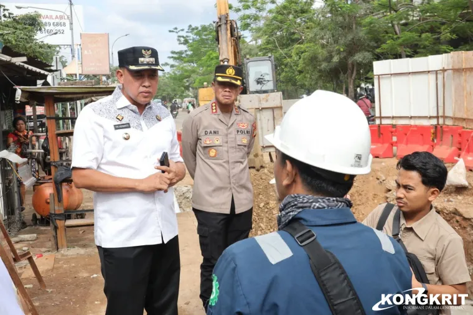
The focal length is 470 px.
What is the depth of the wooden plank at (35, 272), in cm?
455.5
